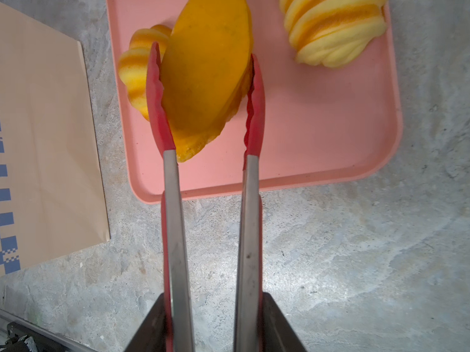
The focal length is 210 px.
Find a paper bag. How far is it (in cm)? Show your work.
Position in the image: (16, 208)
Edge pixels: (17, 11), (17, 270)
Span in pixels = 270 − 11 = 259 px
Real span ≈ 27.4 cm
Depth = focal length × real span ÷ span in pixels = 210 × 27.4 ÷ 259 = 22.2 cm
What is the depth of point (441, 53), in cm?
14.4
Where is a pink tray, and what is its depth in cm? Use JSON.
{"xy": [334, 115], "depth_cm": 17.1}
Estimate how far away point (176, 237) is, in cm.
8.1
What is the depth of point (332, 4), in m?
0.13
